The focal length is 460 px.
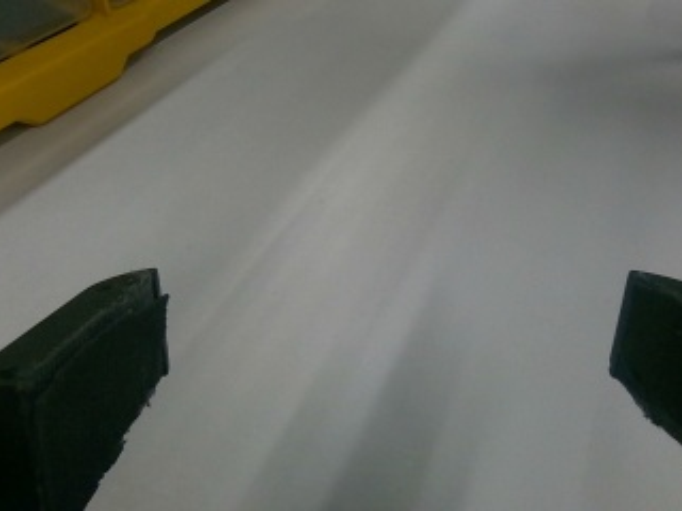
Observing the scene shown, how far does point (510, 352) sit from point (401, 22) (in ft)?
0.769

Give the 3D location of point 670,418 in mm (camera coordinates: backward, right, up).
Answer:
(-72, 52, -26)

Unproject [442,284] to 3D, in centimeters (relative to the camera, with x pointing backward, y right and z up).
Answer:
(-18.7, 4.1, -1.2)

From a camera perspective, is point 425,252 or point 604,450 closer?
point 604,450

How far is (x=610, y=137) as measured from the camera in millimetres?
258

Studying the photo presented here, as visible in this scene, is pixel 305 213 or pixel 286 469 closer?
pixel 286 469

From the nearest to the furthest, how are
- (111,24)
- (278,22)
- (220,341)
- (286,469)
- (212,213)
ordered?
(286,469)
(220,341)
(212,213)
(111,24)
(278,22)

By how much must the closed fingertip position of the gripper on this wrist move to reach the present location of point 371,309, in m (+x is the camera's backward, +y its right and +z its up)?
(-0.063, 0.001, -0.013)

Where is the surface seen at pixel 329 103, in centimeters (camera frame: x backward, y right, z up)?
(-24.7, -0.6, 8.1)

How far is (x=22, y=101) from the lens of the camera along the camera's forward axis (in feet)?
0.646

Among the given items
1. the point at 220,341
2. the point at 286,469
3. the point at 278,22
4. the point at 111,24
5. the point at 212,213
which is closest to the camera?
the point at 286,469

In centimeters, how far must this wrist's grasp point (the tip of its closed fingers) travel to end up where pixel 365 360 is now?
5.9

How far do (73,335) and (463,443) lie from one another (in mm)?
128

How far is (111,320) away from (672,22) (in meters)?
0.449

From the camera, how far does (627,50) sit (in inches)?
12.56

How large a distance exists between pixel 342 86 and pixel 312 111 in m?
0.029

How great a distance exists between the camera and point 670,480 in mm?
151

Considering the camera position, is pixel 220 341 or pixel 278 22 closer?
pixel 220 341

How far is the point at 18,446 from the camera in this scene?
5.3 centimetres

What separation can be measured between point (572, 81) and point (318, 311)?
231 mm

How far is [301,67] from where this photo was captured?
263 mm

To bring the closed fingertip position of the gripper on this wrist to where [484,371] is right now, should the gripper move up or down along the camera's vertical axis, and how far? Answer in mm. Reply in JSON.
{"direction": "down", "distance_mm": 35}

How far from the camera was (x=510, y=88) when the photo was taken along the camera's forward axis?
0.274 metres

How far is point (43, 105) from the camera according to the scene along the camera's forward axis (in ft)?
0.677

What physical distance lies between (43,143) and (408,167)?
167 millimetres

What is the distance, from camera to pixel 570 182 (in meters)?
0.232

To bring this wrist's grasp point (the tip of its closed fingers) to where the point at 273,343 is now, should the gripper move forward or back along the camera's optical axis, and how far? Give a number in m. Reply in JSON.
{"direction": "forward", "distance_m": 0.051}
